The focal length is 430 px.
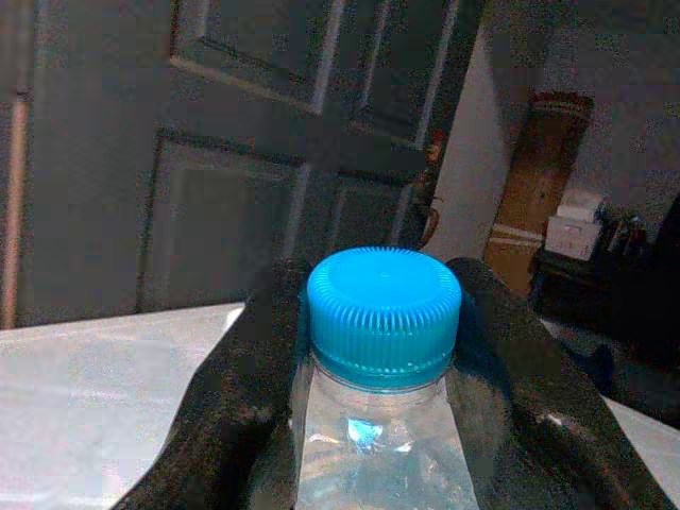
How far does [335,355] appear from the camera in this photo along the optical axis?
0.243 feet

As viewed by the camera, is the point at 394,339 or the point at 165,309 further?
the point at 165,309

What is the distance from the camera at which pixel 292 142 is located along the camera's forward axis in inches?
24.75

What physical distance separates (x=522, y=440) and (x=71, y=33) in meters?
0.481

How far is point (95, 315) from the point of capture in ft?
1.601

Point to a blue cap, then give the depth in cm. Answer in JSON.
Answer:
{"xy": [383, 308], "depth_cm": 7.2}

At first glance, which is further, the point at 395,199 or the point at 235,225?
the point at 395,199

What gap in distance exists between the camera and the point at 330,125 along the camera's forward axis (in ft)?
2.224

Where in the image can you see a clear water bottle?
(372, 447)

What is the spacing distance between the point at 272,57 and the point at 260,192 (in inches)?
7.03

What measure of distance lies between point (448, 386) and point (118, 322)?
515 mm

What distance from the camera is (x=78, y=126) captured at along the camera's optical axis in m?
0.418

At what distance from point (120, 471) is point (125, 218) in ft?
0.909

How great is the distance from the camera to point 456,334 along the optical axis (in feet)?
0.256

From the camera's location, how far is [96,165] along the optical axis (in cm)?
44.2

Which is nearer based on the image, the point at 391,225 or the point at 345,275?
the point at 345,275

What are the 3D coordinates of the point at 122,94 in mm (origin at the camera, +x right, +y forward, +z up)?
(-221, 436, 157)

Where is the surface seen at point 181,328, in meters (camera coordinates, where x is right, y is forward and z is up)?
(-0.196, 0.529, -0.099)

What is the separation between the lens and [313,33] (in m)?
0.593
